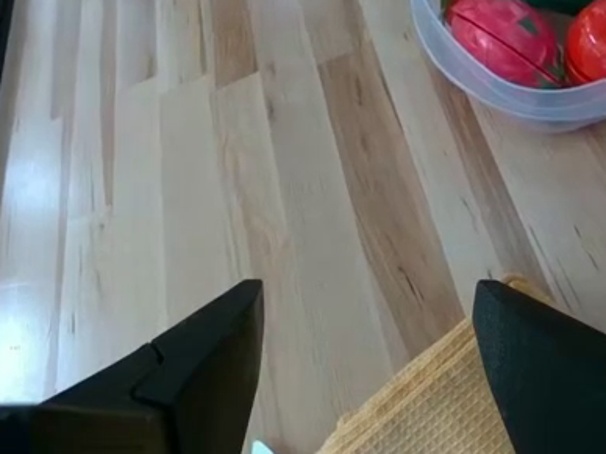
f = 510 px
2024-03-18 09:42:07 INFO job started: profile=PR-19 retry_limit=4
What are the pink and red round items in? They are in a clear plastic bowl.
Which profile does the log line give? The log line gives the profile as PR-19.
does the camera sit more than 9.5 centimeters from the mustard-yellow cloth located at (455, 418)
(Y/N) Y
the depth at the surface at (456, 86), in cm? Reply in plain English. The surface at (456, 86) sits about 32.1 centimeters away.
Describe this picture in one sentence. A dark two-fingered gripper is above a wooden surface, near a tan waffle-textured cloth and a clear plastic bowl of red and pink items.
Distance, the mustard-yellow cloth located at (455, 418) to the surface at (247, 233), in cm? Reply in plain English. They're about 18.2 centimeters apart.
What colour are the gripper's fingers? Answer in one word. Black
